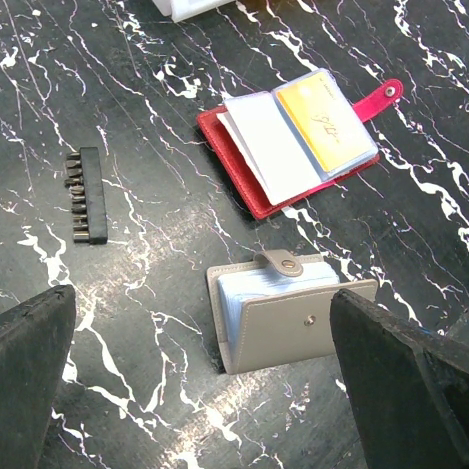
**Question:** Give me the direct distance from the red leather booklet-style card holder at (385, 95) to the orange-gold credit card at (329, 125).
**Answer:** 84 millimetres

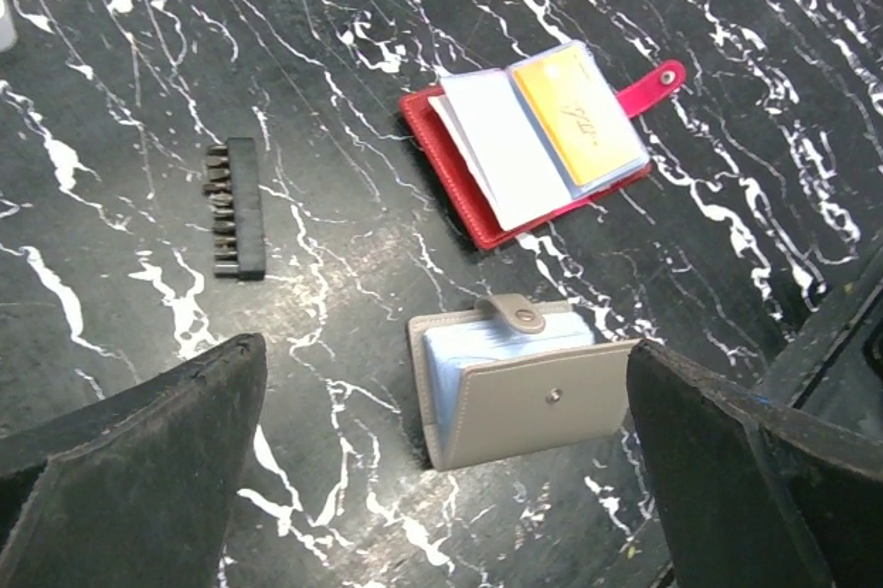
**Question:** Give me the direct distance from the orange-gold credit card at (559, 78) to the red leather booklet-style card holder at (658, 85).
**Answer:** 88 millimetres

